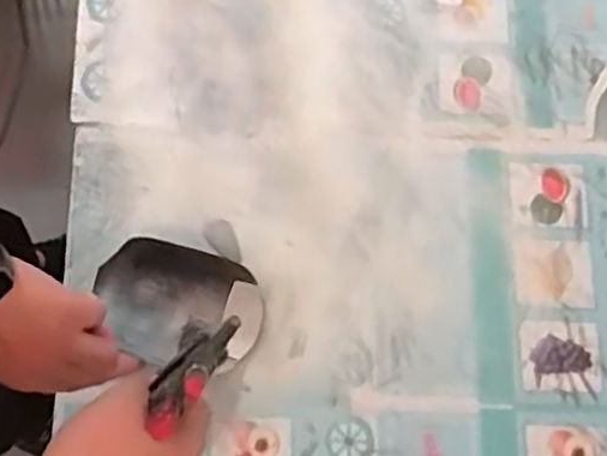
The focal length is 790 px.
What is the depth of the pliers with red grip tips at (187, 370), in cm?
46.8
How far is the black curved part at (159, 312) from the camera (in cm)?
65.6
